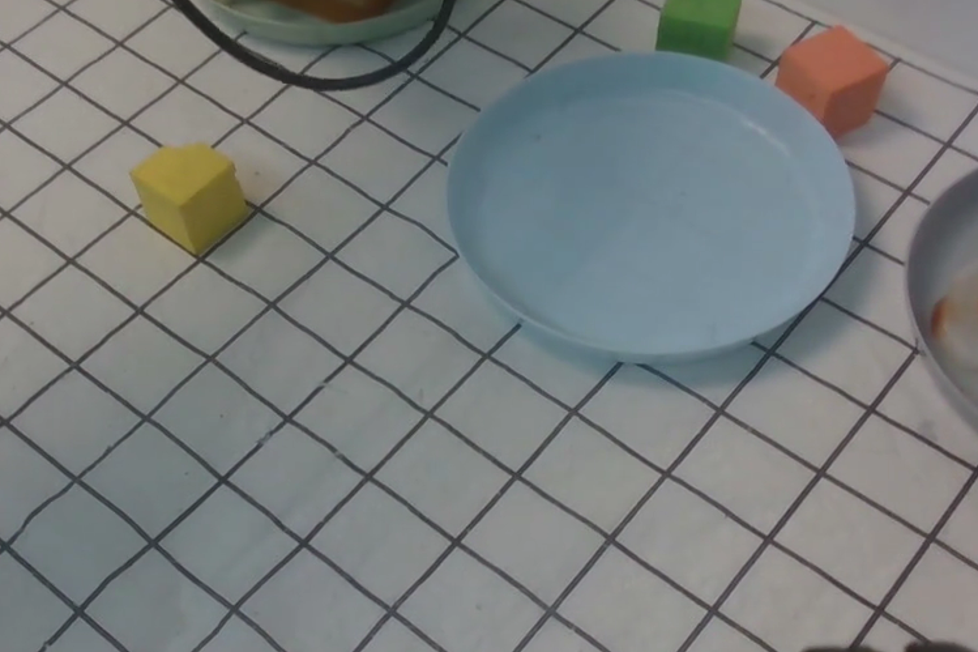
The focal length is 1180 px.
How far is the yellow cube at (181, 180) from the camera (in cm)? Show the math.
Real span ~ 4.8 cm
Edge pixels: (158, 151), (224, 234)
Span in pixels = sqrt((224 - 158)**2 + (234 - 151)**2) = 106 px
Depth = focal length * real span / span in pixels = 1180 * 4.8 / 106 = 53.4 cm
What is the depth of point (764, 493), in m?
0.489
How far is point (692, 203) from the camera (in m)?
0.573
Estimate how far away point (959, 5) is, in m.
0.588
